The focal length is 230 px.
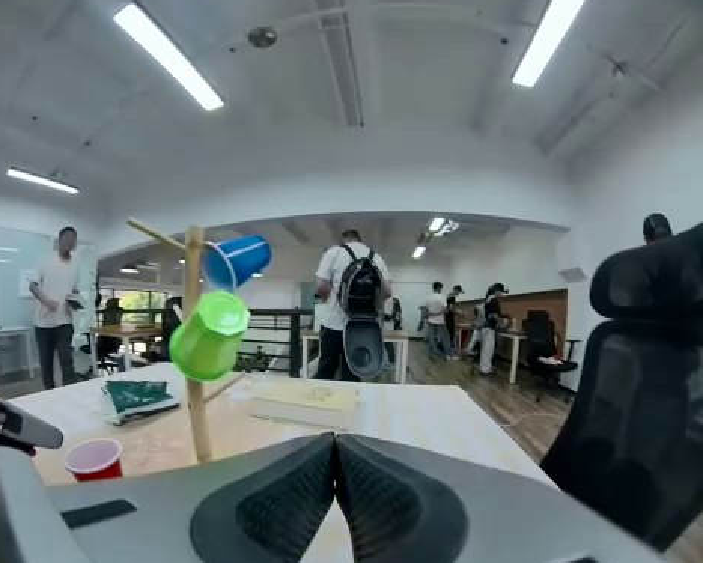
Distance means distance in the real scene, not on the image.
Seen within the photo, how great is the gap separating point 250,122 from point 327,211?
188.0 centimetres

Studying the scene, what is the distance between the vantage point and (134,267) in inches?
162.47

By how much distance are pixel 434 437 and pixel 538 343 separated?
3236 millimetres

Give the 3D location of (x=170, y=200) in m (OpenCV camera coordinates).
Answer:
(-2.901, -1.442, 3.089)

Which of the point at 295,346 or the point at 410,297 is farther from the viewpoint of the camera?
the point at 410,297

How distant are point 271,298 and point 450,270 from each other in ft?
13.722

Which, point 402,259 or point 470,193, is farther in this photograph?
point 402,259

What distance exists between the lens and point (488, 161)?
8.829ft

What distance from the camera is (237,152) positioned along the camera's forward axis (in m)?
3.037

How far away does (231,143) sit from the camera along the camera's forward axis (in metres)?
3.052

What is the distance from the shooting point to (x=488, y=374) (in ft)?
11.137

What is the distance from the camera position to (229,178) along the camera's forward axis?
3.022m

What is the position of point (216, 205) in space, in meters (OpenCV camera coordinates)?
(-1.947, -1.178, 3.011)

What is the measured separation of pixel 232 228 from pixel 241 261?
130.21 inches

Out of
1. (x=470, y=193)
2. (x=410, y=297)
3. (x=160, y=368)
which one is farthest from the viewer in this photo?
(x=410, y=297)

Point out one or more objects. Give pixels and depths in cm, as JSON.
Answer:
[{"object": "flat pale box", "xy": [301, 408], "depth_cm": 40.8}]

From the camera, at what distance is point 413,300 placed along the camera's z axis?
5262 mm

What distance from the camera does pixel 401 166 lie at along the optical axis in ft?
9.218
